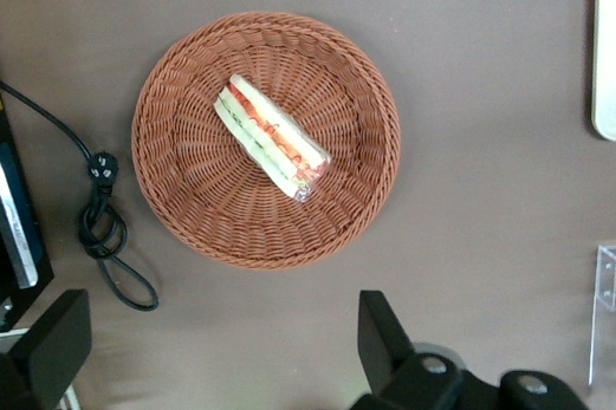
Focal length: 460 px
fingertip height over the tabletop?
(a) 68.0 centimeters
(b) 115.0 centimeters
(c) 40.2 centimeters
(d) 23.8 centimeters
c
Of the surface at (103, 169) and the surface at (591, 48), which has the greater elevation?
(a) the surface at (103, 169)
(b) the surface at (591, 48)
a
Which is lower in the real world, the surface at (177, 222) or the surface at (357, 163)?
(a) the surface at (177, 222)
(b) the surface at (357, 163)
b
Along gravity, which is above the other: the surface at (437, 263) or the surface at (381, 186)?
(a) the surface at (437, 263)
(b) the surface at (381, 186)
b
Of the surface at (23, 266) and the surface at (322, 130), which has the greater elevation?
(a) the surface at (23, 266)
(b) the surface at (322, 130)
a
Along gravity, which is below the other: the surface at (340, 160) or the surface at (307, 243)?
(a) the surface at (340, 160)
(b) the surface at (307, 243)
a
